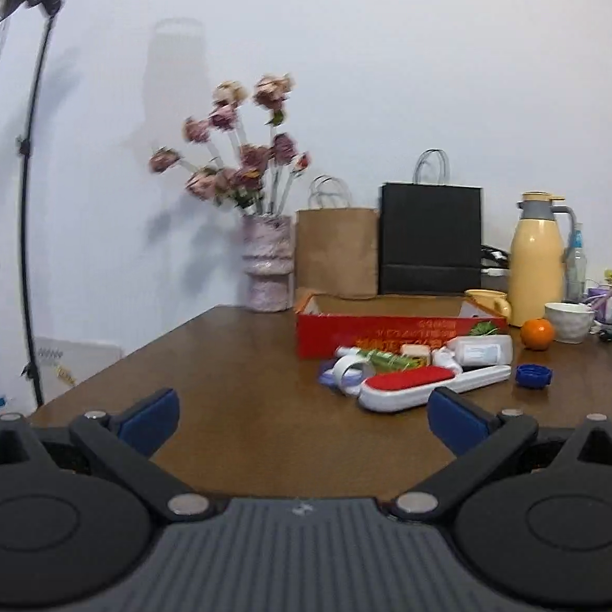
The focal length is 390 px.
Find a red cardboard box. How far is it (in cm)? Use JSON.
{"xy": [383, 322], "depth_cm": 57.1}
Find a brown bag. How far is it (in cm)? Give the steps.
Position in the image: (334, 239)
Edges: (295, 251), (377, 252)
Size in pixels = √((377 - 295)² + (252 - 251)²) = 82 px
Actual size ≈ 21.2 cm
Depth = focal length · actual size / size in pixels = 390 · 21.2 / 82 = 100.8 cm
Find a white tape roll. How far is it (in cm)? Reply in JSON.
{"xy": [351, 362], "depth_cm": 44.8}
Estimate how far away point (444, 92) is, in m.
0.949
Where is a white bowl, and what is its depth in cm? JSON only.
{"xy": [572, 320], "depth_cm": 62.8}
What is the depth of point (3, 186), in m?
1.132
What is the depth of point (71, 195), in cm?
110.5
